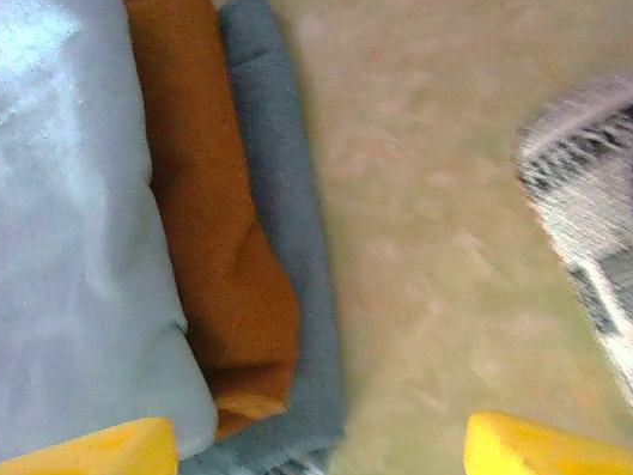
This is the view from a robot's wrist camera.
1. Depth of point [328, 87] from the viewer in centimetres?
27.5
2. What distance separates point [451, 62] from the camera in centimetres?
23.9
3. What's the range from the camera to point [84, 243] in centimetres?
18.6
